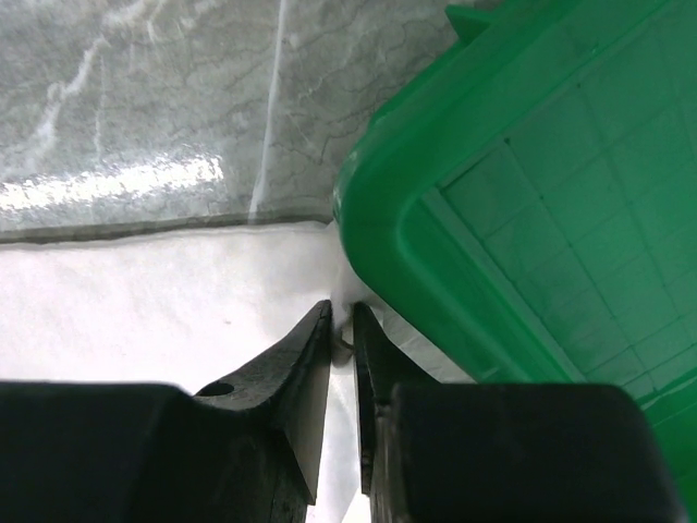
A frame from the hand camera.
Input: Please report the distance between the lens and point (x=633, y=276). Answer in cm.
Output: 18.5 cm
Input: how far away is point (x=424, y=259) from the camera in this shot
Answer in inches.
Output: 4.3 in
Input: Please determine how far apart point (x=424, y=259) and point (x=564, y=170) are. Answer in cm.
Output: 7.6 cm
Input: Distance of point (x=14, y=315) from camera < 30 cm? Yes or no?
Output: yes
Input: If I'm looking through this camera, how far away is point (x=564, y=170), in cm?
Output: 15.0 cm
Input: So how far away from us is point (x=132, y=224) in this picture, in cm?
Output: 13.5 cm
